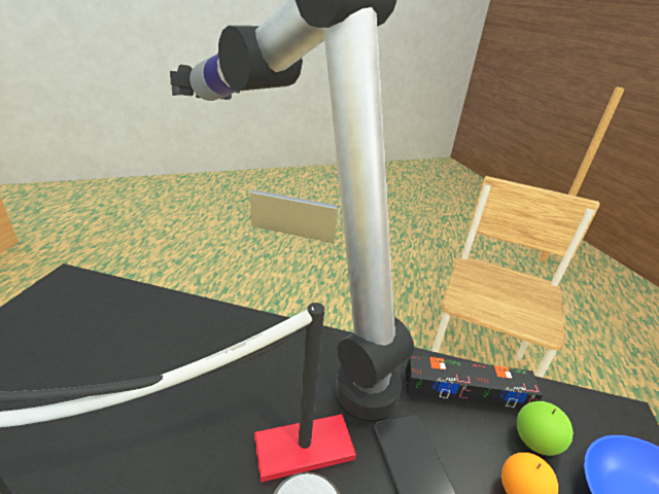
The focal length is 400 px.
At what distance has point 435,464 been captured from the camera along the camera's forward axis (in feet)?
1.665

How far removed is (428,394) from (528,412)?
13.3 cm

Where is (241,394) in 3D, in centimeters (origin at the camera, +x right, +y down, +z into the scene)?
(-12.6, 21.1, 57.9)

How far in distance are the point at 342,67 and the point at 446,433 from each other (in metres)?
0.483

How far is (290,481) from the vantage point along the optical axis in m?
0.366

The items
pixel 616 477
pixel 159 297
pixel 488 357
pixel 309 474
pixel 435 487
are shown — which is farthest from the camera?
pixel 488 357

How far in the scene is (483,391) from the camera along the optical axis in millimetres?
584

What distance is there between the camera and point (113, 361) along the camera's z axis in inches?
23.95

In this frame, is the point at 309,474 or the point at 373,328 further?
the point at 373,328

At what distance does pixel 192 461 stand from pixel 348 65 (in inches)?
19.23

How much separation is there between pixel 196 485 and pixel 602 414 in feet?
1.896

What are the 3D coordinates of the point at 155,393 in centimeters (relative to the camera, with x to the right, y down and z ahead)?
(-24.4, 20.6, 56.9)

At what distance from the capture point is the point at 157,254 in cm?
244.3

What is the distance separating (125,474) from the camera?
0.475 metres

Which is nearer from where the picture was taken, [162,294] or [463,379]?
[463,379]

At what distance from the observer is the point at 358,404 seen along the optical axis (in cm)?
54.5

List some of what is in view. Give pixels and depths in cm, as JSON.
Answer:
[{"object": "box", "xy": [471, 382], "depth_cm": 58.4}]

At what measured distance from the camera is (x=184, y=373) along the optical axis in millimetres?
382
